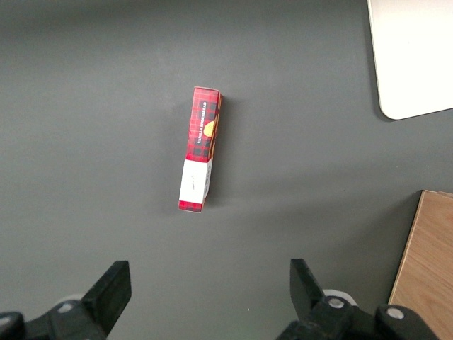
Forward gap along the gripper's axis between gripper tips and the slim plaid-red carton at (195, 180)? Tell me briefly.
About 31.4cm.
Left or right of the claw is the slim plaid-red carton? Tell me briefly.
Left for the slim plaid-red carton.
